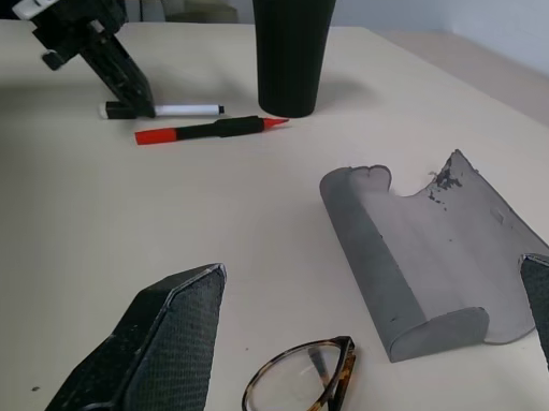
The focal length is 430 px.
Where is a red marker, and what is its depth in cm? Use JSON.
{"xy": [229, 128], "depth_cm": 38.4}
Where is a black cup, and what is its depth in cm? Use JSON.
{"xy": [293, 21], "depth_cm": 36.9}
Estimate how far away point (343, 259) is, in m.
0.279
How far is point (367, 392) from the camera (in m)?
0.207
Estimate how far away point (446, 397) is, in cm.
20.9
